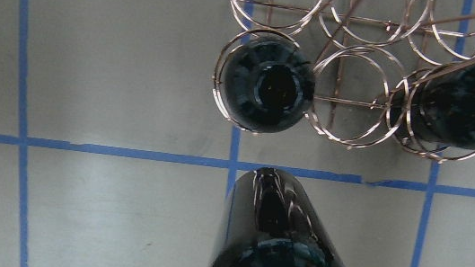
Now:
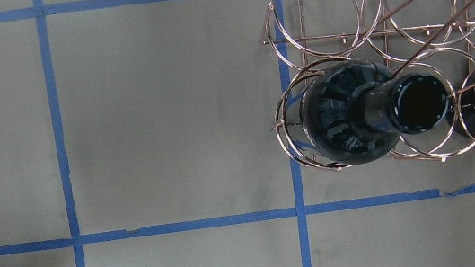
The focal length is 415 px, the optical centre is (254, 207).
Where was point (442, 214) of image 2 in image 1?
[358, 199]
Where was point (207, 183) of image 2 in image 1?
[153, 118]
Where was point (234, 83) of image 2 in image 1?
[197, 29]
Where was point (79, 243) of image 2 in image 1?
[25, 143]
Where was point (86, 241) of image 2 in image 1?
[31, 143]
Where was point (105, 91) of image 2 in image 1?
[75, 6]
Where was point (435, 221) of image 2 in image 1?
[351, 204]
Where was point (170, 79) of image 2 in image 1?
[137, 10]
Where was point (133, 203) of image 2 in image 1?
[81, 119]
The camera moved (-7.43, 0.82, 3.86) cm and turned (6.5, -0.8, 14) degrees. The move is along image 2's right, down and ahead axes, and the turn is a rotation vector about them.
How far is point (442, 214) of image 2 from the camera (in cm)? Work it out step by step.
Same point in image 1: (358, 199)
Lens distortion: small
Corrected for the turn = (358, 199) rotated by (-6.5, 0.8, -14) degrees = (365, 220)
Shift in x = 365 − 442 = -77 px
Pixels from centre = 365 − 254 = 111 px
Depth = (focal length × move right − pixels from centre × move ahead) / shift = (415 × (-7.43) − 111 × 3.86) / (-77) = (-3083.45 − 428.46) / (-77) = -3511.91 / (-77) = 45.6 cm
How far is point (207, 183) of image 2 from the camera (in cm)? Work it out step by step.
Same point in image 1: (153, 118)
Lens distortion: small
Corrected for the turn = (153, 118) rotated by (-6.5, 0.8, -14) degrees = (148, 192)
Shift in x = 148 − 207 = -59 px
Pixels from centre = 148 − 254 = -106 px
Depth = (focal length × move right − pixels from centre × move ahead) / shift = (415 × (-7.43) − (-106) × 3.86) / (-59) = (-3083.45 − (-409.16)) / (-59) = -2674.29 / (-59) = 45.3 cm
